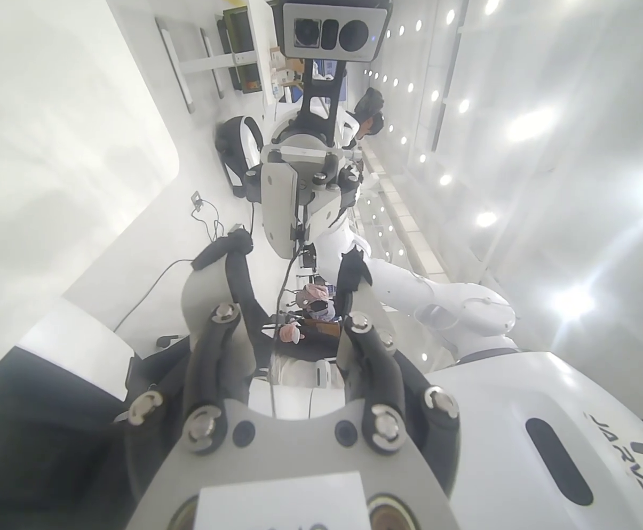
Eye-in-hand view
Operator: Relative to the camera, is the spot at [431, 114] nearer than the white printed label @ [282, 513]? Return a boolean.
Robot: false
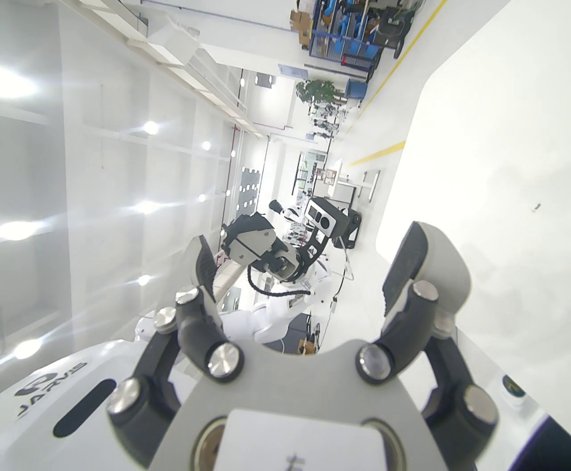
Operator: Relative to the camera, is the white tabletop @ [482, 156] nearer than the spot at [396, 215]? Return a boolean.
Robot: true
